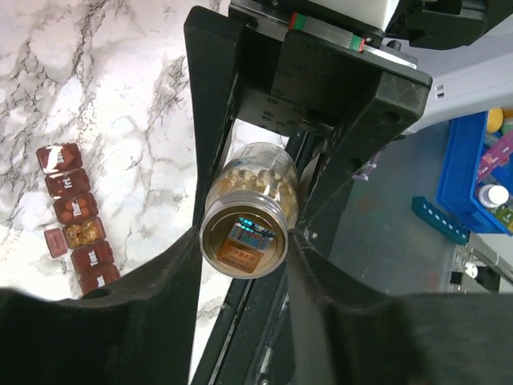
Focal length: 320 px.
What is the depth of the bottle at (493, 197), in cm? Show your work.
Physical size: about 5.0 cm
Edge pixels: (493, 184), (493, 208)
Size in the image = 208 - 184 = 24 px
Depth = focal length * physical size / size in the image = 320 * 5.0 / 24 = 66.7 cm
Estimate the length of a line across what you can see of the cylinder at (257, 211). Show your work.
Physical size: about 4.5 cm
Edge pixels: (208, 196), (294, 224)
Size in the image = sqrt((294 - 208)^2 + (224 - 196)^2) = 90 px
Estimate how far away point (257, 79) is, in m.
0.164
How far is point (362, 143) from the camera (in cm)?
14.2
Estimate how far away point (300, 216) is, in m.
0.176
